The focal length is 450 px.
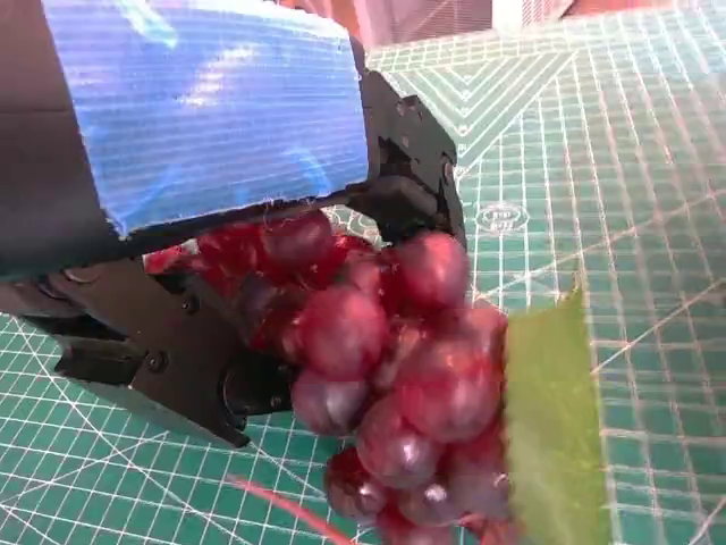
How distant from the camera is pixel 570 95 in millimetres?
233

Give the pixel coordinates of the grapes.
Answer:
[397, 363]

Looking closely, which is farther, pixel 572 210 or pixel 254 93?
pixel 572 210

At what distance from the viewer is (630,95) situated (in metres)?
0.222

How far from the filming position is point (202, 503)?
0.134 meters

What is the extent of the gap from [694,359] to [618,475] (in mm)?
44

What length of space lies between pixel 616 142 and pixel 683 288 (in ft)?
0.282

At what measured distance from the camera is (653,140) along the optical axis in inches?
7.72

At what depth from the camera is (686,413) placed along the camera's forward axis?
0.395ft

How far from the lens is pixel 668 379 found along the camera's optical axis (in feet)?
0.417

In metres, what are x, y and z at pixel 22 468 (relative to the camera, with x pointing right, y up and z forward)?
(-0.121, -0.069, 0.157)

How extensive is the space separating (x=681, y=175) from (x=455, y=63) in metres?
0.162

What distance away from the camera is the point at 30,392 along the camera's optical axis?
0.181m

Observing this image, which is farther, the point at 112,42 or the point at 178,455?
the point at 178,455

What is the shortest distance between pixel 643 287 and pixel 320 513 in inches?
4.97

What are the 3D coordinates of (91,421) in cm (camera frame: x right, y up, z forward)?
(-10.0, -5.4, 16.4)

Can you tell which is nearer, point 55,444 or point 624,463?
point 624,463

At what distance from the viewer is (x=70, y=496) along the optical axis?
0.477 feet
